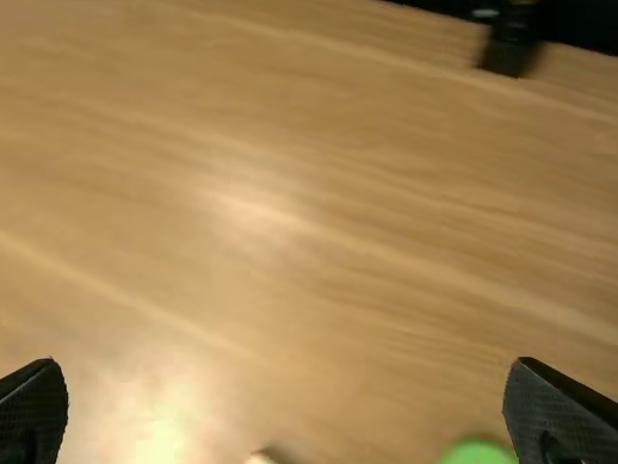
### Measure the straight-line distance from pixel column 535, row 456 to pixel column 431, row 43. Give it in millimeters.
401 mm

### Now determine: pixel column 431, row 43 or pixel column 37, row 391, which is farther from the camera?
Pixel column 431, row 43

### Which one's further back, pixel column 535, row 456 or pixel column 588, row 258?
Pixel column 588, row 258

